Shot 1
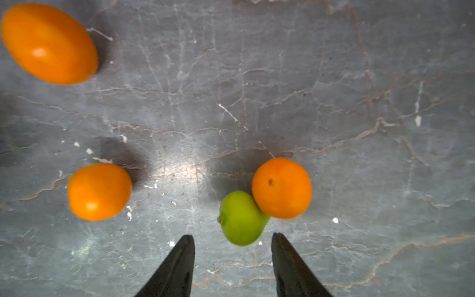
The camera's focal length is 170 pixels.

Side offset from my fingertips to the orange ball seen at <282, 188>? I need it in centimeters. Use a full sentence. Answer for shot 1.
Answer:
To line the gripper up with the orange ball seen at <282, 188>, it needs to move 2.7 centimeters right.
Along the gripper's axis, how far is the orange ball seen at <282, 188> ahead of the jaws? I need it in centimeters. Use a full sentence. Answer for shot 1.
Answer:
The approach depth from the fingertips to the orange ball seen at <282, 188> is about 0.5 centimeters.
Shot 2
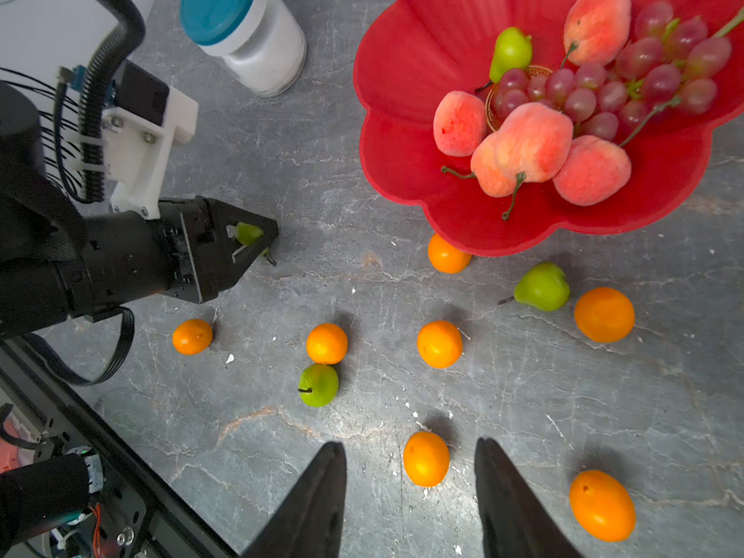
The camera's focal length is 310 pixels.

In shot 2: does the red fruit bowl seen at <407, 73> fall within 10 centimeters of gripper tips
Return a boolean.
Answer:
false
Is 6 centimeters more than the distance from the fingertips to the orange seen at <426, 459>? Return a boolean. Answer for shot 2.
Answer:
false
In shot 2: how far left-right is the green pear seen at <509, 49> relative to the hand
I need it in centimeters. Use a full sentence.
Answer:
The left-right offset of the green pear seen at <509, 49> with respect to the end effector is 7.9 centimeters right.
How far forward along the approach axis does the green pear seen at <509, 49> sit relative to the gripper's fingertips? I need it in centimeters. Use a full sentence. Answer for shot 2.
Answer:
Only counting the approach direction, the green pear seen at <509, 49> is forward of the fingertip plane by 21.5 centimeters.
